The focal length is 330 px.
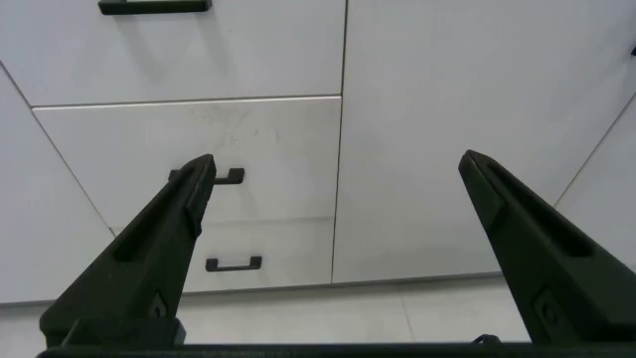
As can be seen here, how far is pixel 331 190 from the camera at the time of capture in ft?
1.675

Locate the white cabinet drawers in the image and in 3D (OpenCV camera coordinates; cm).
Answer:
(148, 129), at (-21.6, -6.9, 41.8)

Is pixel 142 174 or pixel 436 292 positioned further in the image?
pixel 436 292

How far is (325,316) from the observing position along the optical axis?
2.431ft

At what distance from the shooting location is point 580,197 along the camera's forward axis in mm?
570

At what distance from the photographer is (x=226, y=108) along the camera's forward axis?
40.5 cm

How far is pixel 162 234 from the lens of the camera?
9.2 centimetres

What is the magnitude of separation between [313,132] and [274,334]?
1.628 ft

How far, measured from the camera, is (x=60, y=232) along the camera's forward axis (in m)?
0.525

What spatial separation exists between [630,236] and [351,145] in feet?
2.168

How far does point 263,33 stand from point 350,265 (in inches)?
18.16

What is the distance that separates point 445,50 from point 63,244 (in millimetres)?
656

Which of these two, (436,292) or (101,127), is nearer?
(101,127)

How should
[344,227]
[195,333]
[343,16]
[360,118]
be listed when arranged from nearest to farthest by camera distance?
[343,16]
[360,118]
[344,227]
[195,333]

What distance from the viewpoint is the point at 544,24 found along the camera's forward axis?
1.196ft

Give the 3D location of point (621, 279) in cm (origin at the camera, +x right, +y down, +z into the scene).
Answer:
(7.3, 2.3, 7.6)

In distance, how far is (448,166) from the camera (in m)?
0.497

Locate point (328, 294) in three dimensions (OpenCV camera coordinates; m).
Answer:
(0.031, 0.268, 0.776)
